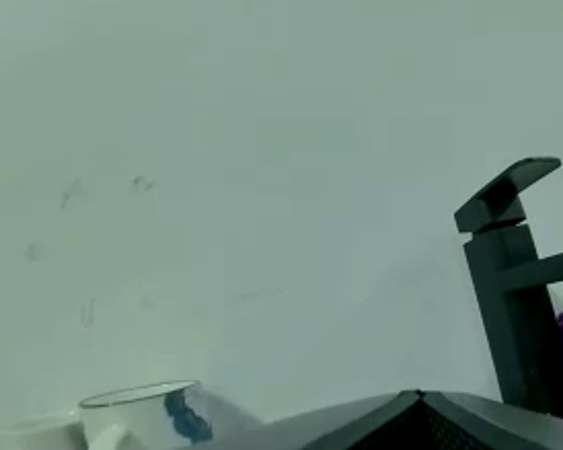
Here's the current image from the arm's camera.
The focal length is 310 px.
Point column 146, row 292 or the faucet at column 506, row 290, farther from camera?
Point column 146, row 292.
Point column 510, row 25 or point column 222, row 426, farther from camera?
Point column 510, row 25.
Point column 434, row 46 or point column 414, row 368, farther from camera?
Point column 434, row 46.
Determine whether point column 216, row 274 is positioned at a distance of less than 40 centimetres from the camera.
Yes.
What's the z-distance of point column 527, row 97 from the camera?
28.3 centimetres.
